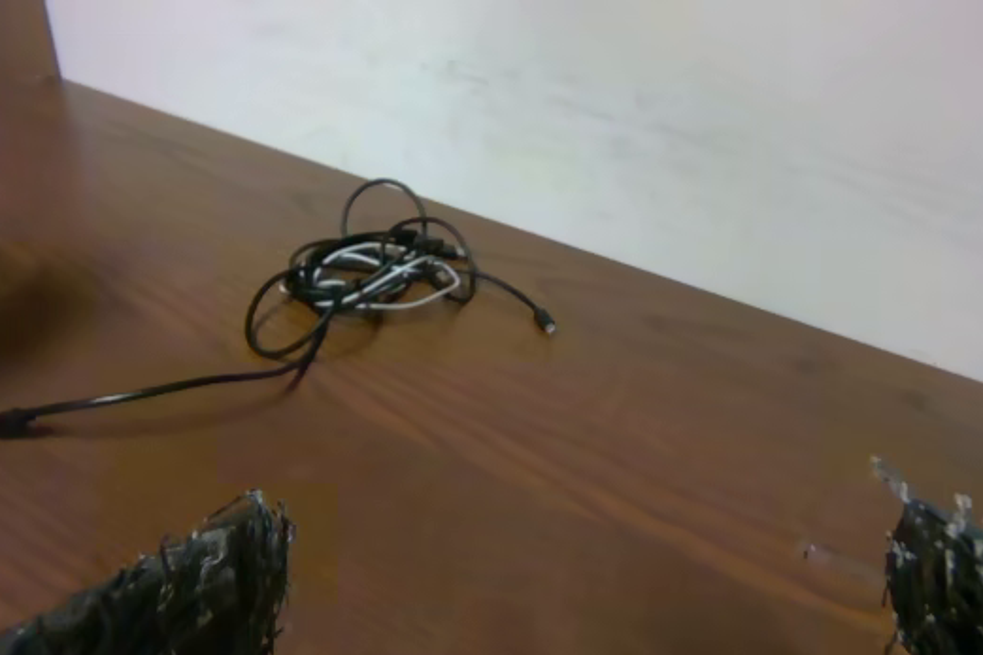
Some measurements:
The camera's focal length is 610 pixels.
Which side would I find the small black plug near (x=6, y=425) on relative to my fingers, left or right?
left
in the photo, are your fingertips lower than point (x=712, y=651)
no
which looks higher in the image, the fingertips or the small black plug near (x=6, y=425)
the small black plug near (x=6, y=425)
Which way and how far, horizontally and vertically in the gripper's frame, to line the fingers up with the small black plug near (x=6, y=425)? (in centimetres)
left: 29.1 centimetres / down: 9.9 centimetres
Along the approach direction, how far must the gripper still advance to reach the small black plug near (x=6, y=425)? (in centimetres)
18.9 centimetres
